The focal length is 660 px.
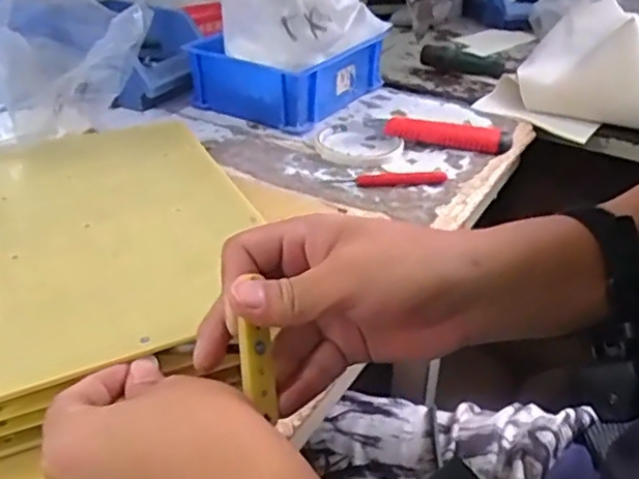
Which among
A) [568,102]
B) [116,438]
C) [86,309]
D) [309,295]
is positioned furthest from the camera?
[568,102]

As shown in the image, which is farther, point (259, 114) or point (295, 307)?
point (259, 114)

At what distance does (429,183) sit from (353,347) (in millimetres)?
286

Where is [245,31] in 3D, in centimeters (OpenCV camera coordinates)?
(-7.1, -20.9, 67.3)

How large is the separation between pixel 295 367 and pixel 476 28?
915mm

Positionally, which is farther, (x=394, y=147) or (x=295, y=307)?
(x=394, y=147)

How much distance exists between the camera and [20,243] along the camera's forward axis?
425 millimetres

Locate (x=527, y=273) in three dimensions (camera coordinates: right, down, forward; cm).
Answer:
(10.0, 1.6, 30.5)

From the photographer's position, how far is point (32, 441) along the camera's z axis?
13.10 inches

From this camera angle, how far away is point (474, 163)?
2.015 feet

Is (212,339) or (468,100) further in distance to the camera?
(468,100)

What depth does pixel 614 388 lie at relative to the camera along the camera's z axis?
310 mm

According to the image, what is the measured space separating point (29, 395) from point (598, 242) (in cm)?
28.6

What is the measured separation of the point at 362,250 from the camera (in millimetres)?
284

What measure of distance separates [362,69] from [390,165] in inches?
6.98

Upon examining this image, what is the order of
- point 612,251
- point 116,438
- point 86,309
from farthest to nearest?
point 86,309
point 612,251
point 116,438

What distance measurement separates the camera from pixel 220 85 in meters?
0.679

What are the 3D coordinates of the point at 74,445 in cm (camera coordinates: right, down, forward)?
(-9.2, 7.9, 26.2)

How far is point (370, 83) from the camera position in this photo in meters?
0.756

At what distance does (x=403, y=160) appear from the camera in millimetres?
612

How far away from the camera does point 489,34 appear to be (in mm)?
1037

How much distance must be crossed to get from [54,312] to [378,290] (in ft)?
0.618

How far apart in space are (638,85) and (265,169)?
1.407ft
